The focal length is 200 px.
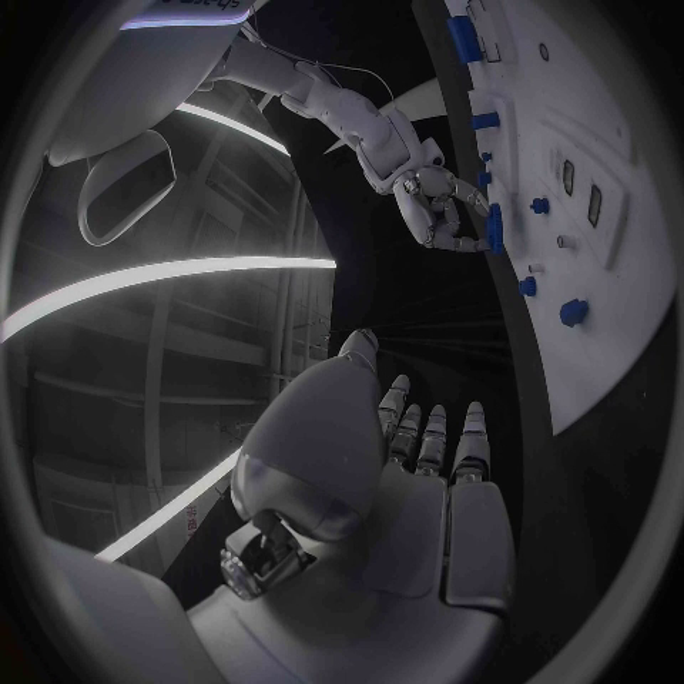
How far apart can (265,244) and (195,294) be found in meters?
1.243

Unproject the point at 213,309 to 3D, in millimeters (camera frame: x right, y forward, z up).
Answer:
(-1652, 2094, 316)

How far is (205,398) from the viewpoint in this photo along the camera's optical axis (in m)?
1.885

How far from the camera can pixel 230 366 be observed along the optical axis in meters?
2.290

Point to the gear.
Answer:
(496, 230)

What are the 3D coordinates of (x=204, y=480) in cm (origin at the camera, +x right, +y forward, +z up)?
(-111.4, 115.0, -88.8)

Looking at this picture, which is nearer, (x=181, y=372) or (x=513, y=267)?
(x=513, y=267)

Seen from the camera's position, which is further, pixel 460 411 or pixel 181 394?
pixel 181 394

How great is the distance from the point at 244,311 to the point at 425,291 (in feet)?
7.535

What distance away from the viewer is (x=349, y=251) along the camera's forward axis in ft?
5.070

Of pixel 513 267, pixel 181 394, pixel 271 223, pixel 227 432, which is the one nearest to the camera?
pixel 513 267

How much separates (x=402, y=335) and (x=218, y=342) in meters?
1.965

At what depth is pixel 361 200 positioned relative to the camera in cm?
128.7

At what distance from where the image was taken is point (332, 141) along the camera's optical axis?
111.2 centimetres

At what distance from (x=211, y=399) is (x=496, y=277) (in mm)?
2567

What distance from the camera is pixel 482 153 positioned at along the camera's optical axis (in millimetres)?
210

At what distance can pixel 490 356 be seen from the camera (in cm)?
82.8

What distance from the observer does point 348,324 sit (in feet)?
5.243
